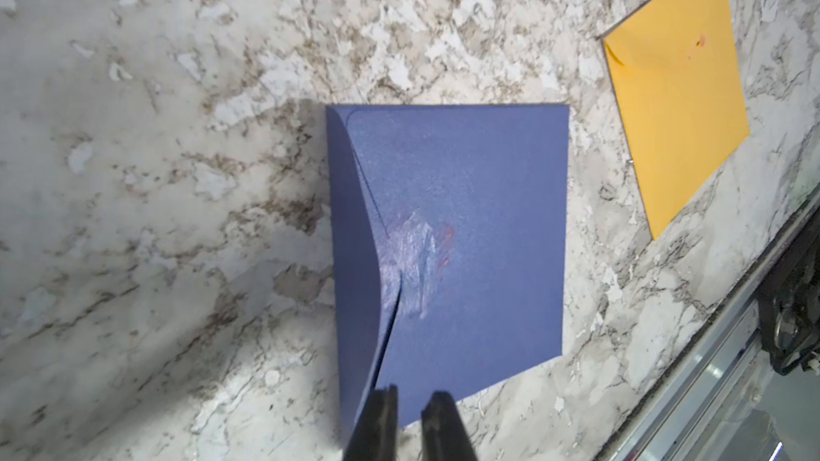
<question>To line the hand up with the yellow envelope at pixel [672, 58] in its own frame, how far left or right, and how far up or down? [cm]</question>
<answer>right by 14.0 centimetres, up by 4.3 centimetres</answer>
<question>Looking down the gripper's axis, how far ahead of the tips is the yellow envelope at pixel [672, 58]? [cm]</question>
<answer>15.3 centimetres</answer>
